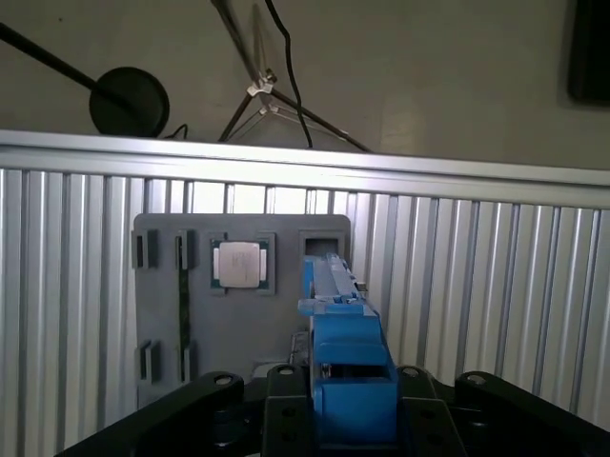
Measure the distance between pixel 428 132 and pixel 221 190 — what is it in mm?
954

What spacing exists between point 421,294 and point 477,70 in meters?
1.050

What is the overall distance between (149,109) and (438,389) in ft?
3.955

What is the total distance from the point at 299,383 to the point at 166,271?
11.18 inches

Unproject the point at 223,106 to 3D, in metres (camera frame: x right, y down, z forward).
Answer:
(-0.248, -0.392, 1.153)

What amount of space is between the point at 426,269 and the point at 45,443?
41.6 centimetres

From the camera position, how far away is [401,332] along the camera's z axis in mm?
369

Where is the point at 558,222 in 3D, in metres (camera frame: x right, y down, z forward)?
(0.250, -0.011, 0.369)

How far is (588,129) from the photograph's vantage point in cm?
115.4

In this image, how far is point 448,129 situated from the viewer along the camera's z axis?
115.4 centimetres

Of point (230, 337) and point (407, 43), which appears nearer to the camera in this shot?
point (230, 337)

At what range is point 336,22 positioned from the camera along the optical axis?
1.142 m

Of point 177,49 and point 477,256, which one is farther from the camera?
point 177,49

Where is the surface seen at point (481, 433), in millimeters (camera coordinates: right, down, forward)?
(51, 57, 107)

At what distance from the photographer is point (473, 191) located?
0.364 metres

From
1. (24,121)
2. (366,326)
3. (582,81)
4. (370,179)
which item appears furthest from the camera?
(24,121)

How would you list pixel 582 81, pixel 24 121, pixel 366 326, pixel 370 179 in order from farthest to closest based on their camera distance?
pixel 24 121 > pixel 582 81 > pixel 370 179 > pixel 366 326

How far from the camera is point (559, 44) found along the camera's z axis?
1.150 meters

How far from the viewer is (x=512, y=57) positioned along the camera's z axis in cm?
115.0

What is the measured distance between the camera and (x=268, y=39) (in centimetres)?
114.3

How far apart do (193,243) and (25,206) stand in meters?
0.172

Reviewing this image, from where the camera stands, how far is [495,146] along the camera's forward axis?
1.156 metres

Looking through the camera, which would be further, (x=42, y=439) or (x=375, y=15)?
(x=375, y=15)
